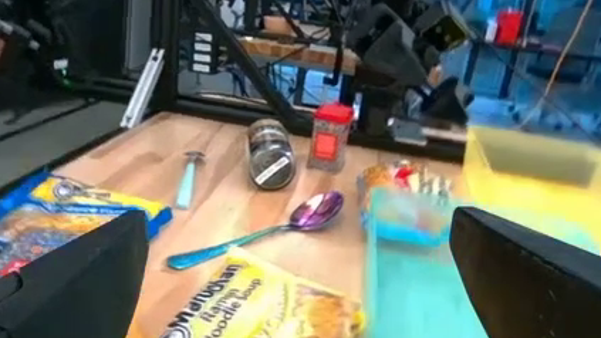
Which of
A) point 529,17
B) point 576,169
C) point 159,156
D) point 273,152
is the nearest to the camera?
point 273,152

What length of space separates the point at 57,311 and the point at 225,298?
0.815 ft

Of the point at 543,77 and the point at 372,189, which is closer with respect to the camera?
the point at 372,189

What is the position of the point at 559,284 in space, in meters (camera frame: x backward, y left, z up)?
(-0.078, -0.042, -0.019)

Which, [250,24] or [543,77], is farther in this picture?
[543,77]

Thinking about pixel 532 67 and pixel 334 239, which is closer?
pixel 334 239

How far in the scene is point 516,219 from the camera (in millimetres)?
442

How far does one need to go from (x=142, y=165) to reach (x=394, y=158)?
0.377 m

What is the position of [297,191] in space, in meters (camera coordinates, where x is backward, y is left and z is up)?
(-0.567, 0.005, -0.026)

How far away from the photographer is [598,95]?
153.35 inches

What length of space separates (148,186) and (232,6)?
1659 millimetres

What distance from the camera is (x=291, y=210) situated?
51.7 cm

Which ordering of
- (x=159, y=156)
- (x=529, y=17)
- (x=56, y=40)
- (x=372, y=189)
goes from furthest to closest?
(x=529, y=17), (x=56, y=40), (x=159, y=156), (x=372, y=189)

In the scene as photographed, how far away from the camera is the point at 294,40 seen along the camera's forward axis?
70.82 inches

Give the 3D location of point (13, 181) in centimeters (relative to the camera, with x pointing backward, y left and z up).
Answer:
(-49.1, 31.9, -1.4)

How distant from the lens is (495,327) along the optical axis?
0.313ft

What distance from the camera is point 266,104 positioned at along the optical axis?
81.7 cm

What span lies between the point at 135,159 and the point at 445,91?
399mm

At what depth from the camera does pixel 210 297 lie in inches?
11.96

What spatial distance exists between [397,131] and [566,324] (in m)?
0.696

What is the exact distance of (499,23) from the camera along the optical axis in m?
3.599

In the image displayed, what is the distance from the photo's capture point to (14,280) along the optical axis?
68mm

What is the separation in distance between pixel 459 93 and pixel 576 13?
3.766 meters
